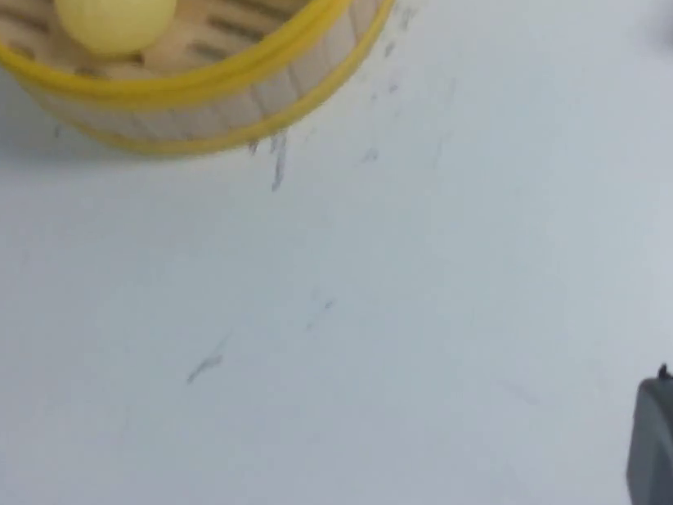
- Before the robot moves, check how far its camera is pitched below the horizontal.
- 74°
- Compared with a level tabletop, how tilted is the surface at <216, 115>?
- 90°
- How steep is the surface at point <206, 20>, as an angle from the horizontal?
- 7°
